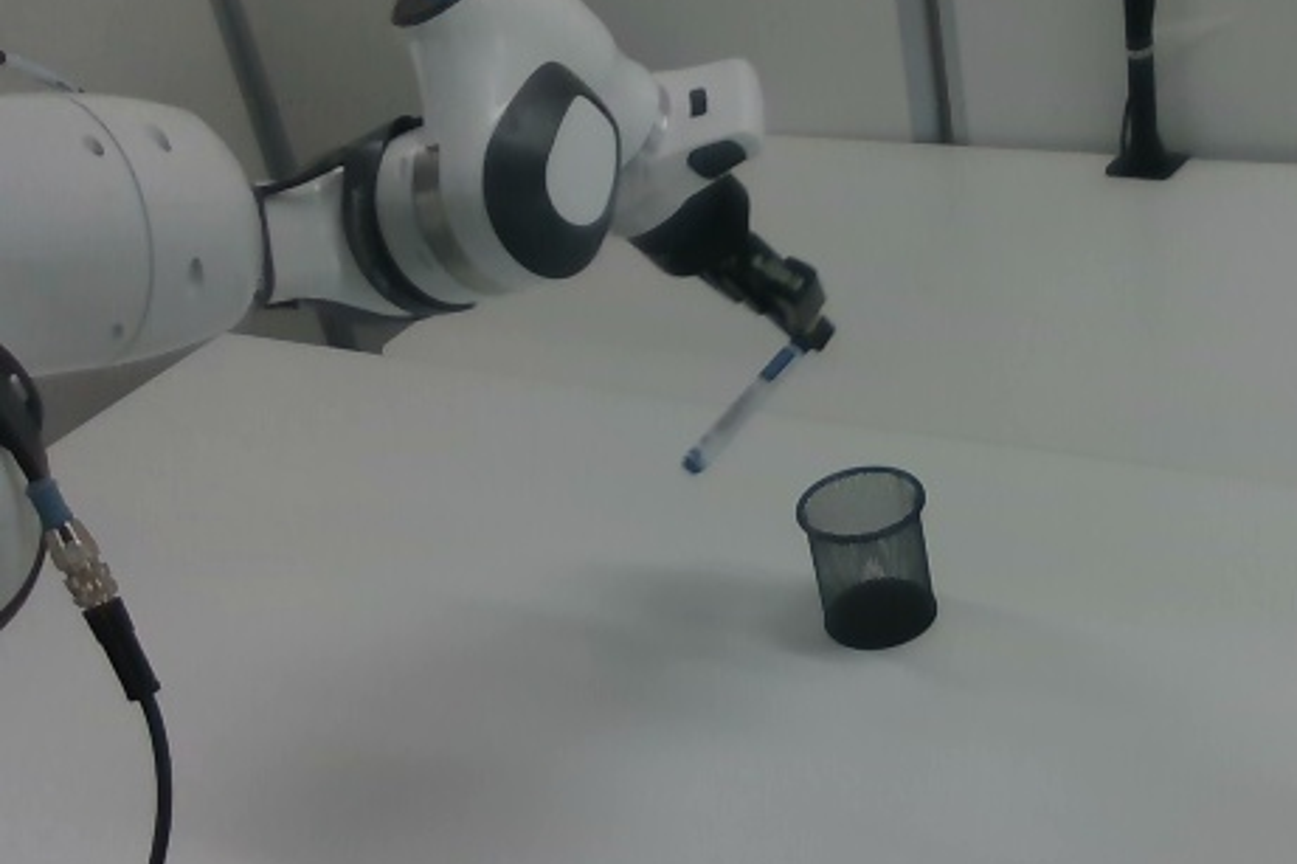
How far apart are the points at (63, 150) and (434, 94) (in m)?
0.258
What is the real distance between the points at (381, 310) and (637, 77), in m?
0.193
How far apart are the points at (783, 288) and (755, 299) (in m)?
0.041
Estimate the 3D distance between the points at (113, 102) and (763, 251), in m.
0.436
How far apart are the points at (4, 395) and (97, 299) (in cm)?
7.7
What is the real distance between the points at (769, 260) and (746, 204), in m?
0.037
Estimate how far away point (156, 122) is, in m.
0.684
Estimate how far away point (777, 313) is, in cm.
110.3
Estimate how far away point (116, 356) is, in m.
0.686
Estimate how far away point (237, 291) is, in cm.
71.1
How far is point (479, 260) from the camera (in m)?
0.879
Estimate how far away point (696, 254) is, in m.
1.029
